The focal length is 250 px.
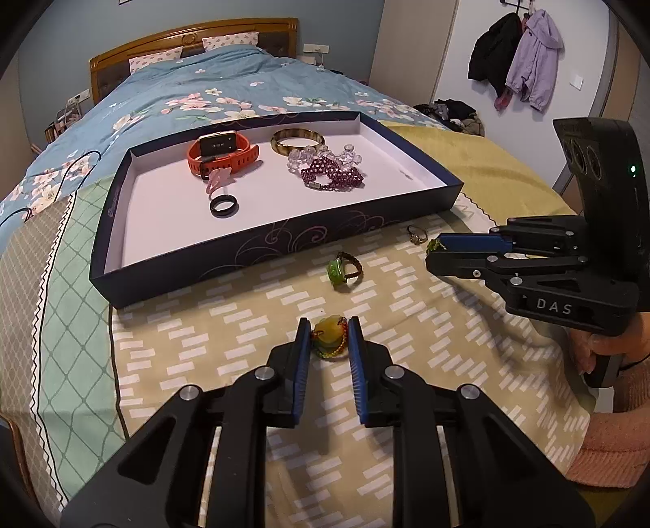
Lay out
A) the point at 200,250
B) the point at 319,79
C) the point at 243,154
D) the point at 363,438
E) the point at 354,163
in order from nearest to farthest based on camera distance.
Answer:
the point at 363,438
the point at 200,250
the point at 243,154
the point at 354,163
the point at 319,79

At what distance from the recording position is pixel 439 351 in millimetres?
130

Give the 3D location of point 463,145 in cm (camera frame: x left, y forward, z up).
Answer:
(-24.9, 37.6, 21.5)

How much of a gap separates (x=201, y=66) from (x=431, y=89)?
1742 mm

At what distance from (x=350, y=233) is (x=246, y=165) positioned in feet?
0.406

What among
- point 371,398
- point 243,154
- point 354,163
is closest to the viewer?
point 371,398

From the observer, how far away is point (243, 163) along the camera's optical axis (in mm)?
212

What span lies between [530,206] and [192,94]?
91.3 cm

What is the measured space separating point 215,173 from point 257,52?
71.48 inches

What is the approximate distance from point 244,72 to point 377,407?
166.9 cm

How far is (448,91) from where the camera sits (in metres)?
1.433

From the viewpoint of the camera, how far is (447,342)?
0.441 ft

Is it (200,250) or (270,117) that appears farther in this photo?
(270,117)

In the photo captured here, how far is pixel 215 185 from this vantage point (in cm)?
19.4

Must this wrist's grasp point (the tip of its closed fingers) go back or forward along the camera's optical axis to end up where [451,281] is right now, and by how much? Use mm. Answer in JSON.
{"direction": "forward", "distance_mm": 36}

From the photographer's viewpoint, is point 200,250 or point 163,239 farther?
point 163,239

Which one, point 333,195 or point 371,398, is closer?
point 371,398

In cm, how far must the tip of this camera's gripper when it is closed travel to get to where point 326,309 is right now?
1.3

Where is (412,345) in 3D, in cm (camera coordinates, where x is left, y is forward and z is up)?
(-4.8, 13.1, -4.8)

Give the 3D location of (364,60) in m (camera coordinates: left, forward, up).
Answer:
(-0.377, 1.934, 2.071)

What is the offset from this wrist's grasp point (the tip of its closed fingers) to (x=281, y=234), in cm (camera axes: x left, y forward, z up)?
(2.7, 1.2, 5.0)

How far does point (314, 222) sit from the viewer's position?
0.149 m

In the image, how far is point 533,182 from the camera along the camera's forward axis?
0.341 m

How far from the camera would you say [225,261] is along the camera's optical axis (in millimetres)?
136

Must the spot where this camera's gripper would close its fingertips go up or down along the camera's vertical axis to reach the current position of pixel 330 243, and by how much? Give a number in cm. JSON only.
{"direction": "up", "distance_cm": 4.8}

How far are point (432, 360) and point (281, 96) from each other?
92.5cm

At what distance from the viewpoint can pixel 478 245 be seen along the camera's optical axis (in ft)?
0.509
